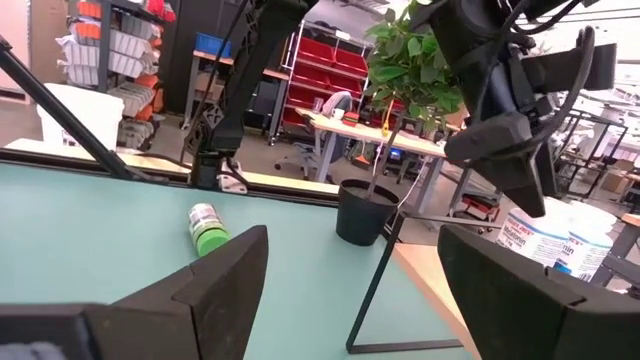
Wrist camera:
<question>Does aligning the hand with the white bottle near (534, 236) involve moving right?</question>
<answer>yes</answer>
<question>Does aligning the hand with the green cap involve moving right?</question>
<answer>no</answer>
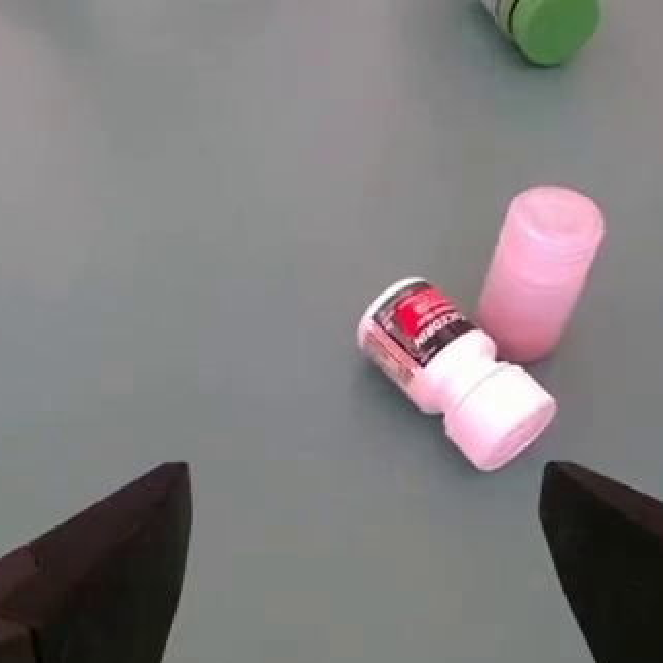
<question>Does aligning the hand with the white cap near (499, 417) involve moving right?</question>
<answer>yes</answer>
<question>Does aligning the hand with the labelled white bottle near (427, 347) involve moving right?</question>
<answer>yes</answer>
